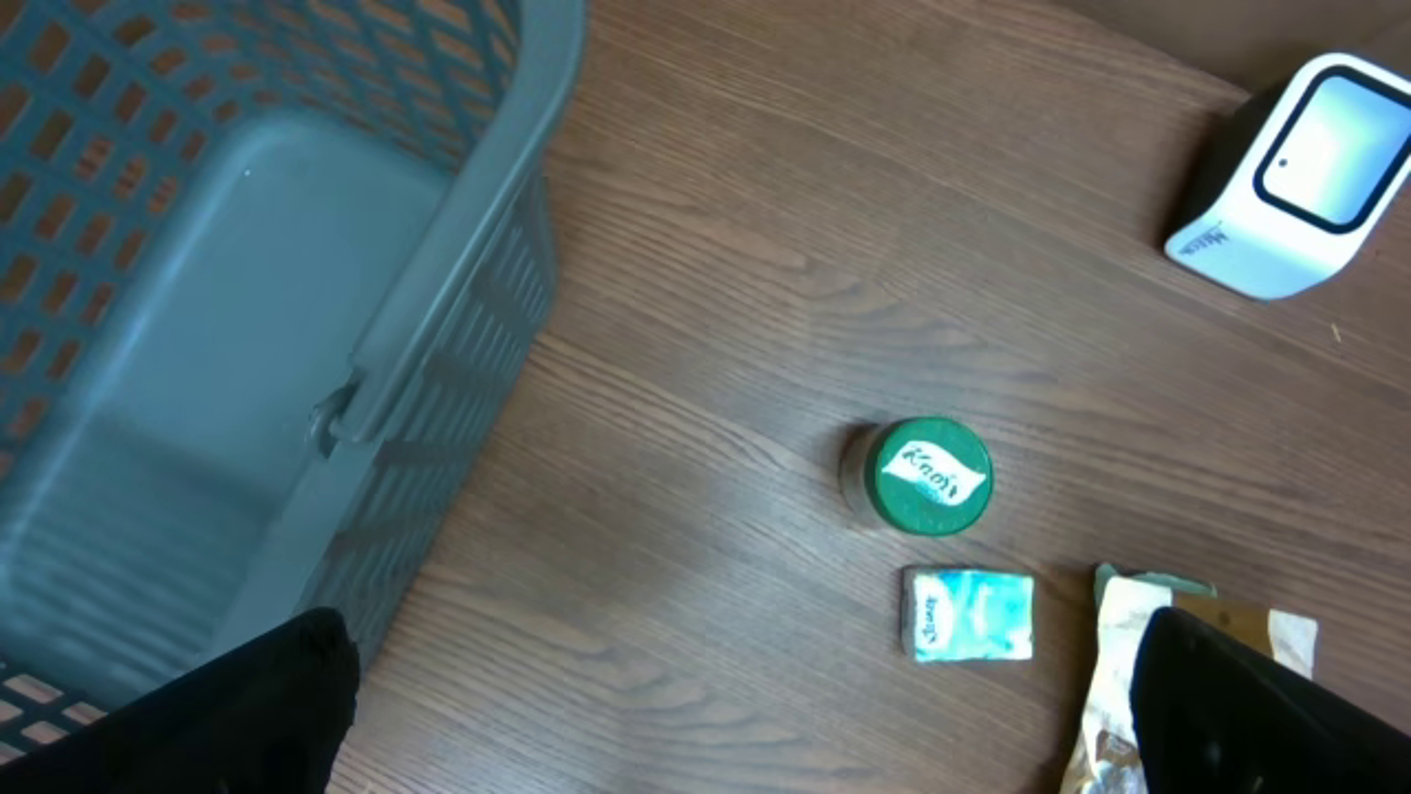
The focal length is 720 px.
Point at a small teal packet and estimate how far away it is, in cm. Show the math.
Pixel: (966, 607)
Endpoints: (905, 615), (1030, 615)
Span in pixels = 1030 - 905 = 125 px
Actual span: about 7.7 cm
Distance = focal length * actual span / span in pixels = 720 * 7.7 / 125 = 44.4 cm
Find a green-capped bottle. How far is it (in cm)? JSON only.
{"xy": [918, 470], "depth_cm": 38.6}
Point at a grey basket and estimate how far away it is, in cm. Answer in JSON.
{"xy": [276, 250], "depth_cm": 44.5}
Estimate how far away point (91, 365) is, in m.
0.419
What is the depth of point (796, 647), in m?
0.457
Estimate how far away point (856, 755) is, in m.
0.451
